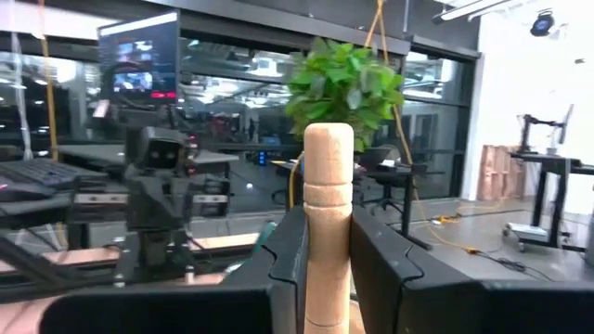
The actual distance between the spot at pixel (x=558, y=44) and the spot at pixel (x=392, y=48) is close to 2.4 metres.
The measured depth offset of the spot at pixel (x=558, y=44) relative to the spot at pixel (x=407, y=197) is 1.0 metres.
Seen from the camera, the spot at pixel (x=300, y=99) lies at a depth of 0.5 metres.
